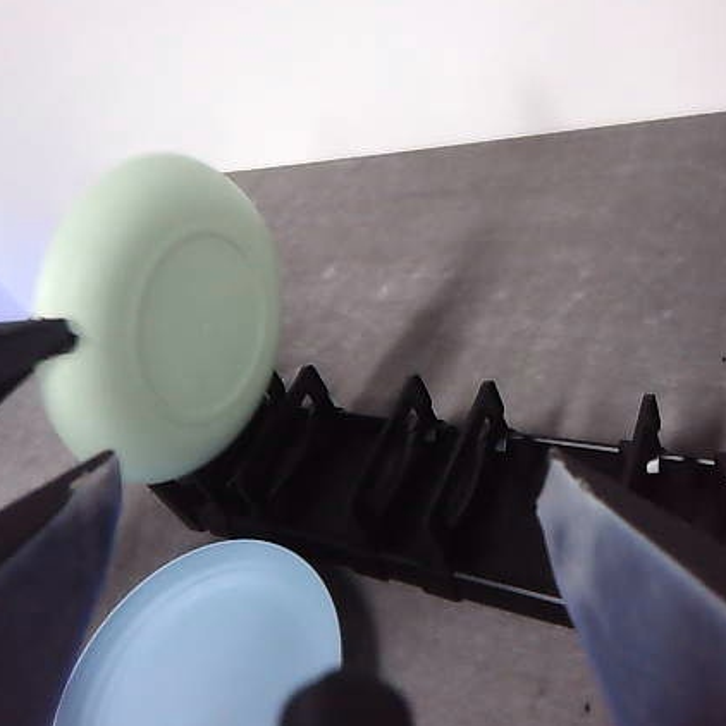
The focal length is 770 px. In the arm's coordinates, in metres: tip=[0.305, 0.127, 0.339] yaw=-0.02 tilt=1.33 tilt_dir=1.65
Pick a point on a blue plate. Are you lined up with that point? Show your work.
Blue plate: pixel (203, 654)
Where the gripper would land if it went straight down: below the picture
Offset right in the picture ≈ -0.214 m
Offset up in the picture ≈ 0.192 m
Picture right, in the arm's axes = (cos(yaw), sin(yaw)) = (cos(-0.02), sin(-0.02)) = (1.000, -0.020)
Picture up, in the arm's axes = (-sin(yaw), cos(yaw)) = (0.020, 1.000)
Move = offset right · picture right + offset up · picture up = -0.214 · (1.000, -0.020) + 0.192 · (0.020, 1.000) = (-0.210, 0.196) m
Goal = tip + move = (0.305, 0.127) + (-0.210, 0.196) = (0.095, 0.323) m
Distance to move = √((-0.210)² + 0.196²) = 0.287 m
Lined up (within 0.02 m)? 0.287 ≥ 0.02, so no
